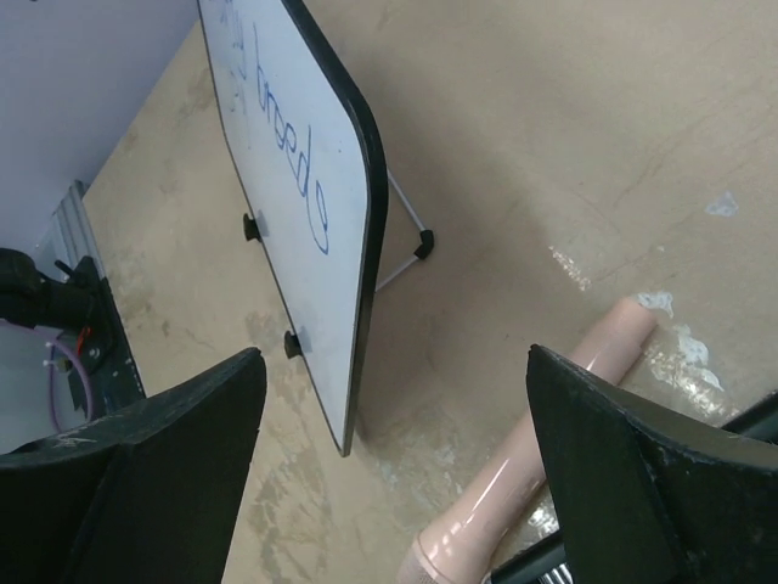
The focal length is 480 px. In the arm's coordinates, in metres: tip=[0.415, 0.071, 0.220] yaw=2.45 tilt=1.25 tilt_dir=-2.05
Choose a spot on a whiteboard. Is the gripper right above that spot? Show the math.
Whiteboard: pixel (300, 133)
Spot straight below the gripper: (562, 407)
Error right in the image ≈ -0.052 m
Error up in the image ≈ 0.106 m
Image right, in the arm's axes = (cos(yaw), sin(yaw)) = (cos(2.45), sin(2.45)) = (-0.770, 0.638)
Image up, in the arm's axes = (-sin(yaw), cos(yaw)) = (-0.638, -0.770)
Move = error right × image right + error up × image up = -0.052 × (-0.770, 0.638) + 0.106 × (-0.638, -0.770) = (-0.028, -0.115) m
New position = tip + move = (0.415, 0.071) + (-0.028, -0.115) = (0.387, -0.044) m
Distance to move = √((-0.028)² + (-0.115)²) = 0.118 m
Lined up (within 0.02 m)? 0.118 ≥ 0.02, so no
